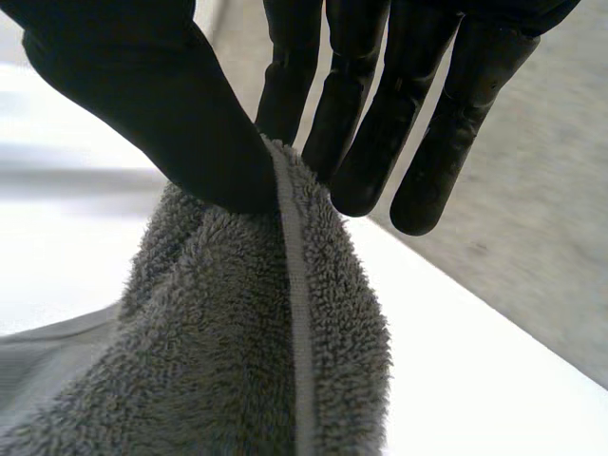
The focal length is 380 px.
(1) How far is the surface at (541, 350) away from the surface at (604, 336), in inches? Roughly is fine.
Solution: 3 inches
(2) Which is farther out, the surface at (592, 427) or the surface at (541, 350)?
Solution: the surface at (541, 350)
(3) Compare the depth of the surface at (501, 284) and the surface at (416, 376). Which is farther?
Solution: the surface at (501, 284)
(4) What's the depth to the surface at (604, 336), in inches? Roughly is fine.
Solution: 22 inches
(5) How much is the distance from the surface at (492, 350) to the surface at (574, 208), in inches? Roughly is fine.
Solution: 10 inches
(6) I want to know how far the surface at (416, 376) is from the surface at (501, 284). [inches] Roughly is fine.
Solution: 11 inches
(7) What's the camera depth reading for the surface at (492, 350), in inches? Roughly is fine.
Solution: 21 inches
